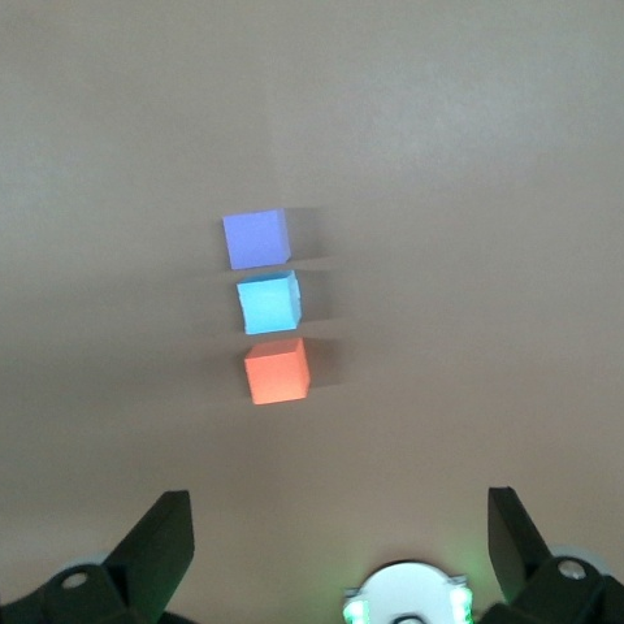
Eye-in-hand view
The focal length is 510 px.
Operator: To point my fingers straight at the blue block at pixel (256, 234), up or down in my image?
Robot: up
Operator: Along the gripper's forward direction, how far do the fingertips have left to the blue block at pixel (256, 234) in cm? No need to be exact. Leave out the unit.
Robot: 41
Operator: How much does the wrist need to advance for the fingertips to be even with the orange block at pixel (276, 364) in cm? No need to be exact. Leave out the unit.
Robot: 43
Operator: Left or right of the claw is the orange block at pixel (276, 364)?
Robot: left
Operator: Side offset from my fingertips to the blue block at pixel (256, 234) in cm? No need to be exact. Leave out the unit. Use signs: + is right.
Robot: -11
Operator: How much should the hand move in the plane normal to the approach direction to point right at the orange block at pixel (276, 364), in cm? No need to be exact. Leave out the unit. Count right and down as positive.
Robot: [-10, 5]
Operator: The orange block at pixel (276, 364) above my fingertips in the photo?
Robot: yes
